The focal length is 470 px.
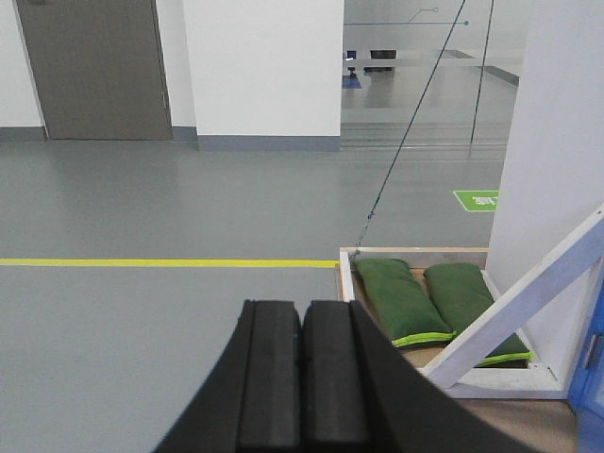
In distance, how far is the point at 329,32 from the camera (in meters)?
2.86

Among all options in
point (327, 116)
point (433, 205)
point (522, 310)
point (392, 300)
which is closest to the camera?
point (522, 310)

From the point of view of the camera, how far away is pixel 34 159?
3.14 metres

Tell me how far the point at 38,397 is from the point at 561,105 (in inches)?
62.07

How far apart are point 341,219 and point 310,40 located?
1.28 m

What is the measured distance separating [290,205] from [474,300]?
3.742 ft

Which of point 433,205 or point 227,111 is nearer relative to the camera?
point 433,205

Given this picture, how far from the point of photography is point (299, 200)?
96.06 inches

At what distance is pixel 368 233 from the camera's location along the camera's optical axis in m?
2.12

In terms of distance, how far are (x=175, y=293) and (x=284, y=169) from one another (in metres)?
1.34

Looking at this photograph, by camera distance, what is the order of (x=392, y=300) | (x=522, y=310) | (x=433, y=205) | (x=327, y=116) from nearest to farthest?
(x=522, y=310) → (x=392, y=300) → (x=433, y=205) → (x=327, y=116)

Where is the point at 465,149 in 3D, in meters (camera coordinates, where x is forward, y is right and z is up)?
(3.137, 1.103, 0.422)

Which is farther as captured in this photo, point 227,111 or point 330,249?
point 227,111

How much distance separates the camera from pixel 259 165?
2920 millimetres

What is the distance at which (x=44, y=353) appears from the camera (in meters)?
1.44

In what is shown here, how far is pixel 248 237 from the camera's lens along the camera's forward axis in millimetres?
2081

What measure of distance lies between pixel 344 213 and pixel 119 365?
49.39 inches

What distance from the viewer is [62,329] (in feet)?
5.04

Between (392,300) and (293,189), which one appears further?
(293,189)

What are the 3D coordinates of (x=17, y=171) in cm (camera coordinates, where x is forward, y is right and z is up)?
(293.9, -177.0, 25.9)

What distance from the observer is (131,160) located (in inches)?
120.93

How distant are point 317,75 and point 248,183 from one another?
34.02 inches

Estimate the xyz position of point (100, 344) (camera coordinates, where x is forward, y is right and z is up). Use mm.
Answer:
(1458, -621, -411)
